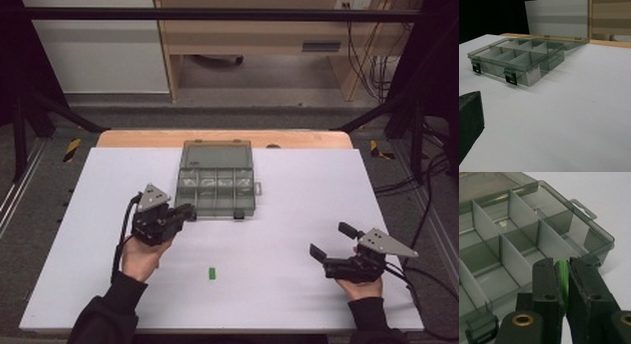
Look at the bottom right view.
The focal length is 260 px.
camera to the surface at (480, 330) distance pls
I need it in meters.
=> 0.195
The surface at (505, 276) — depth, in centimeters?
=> 26.4
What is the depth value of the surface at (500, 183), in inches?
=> 14.2
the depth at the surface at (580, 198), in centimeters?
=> 38.6
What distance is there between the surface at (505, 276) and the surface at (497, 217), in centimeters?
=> 9.2
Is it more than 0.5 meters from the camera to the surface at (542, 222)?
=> No
